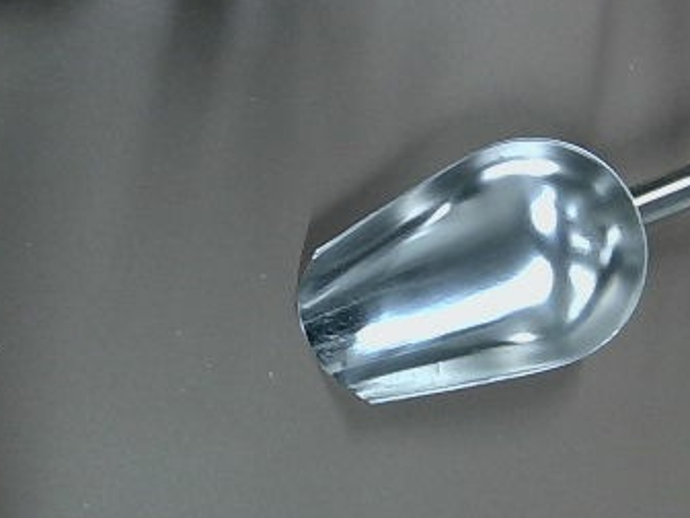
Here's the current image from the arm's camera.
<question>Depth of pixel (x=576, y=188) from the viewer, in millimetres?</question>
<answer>409 mm, roughly.</answer>
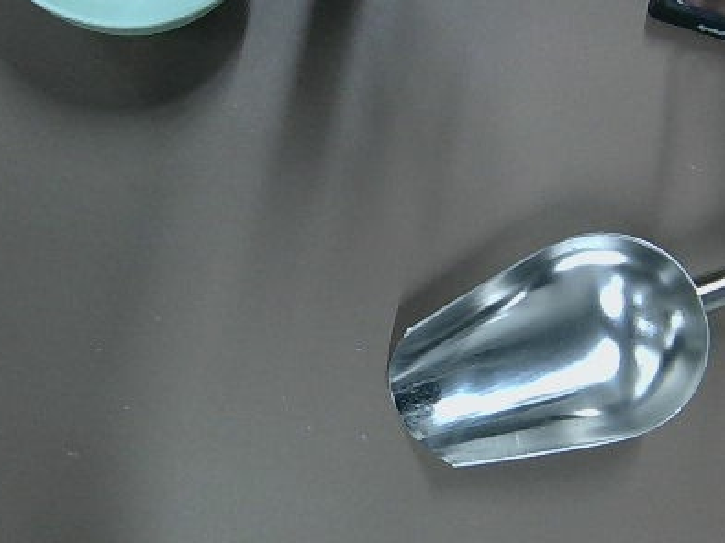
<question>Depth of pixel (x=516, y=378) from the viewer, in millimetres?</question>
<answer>411 mm, roughly.</answer>
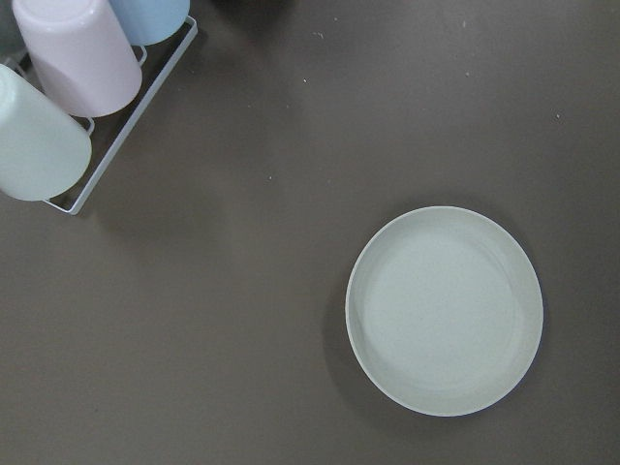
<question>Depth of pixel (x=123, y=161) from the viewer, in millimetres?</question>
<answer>433 mm, roughly.</answer>
